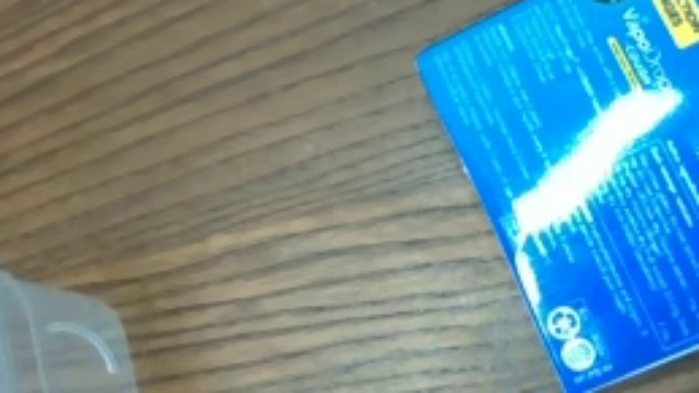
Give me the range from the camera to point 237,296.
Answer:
Depth: 298 mm.
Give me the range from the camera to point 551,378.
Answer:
Depth: 272 mm.
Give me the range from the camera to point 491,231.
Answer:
Depth: 284 mm.
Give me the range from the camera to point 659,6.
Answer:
Depth: 256 mm.
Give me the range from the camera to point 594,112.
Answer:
Depth: 255 mm.
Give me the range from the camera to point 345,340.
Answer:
Depth: 287 mm.
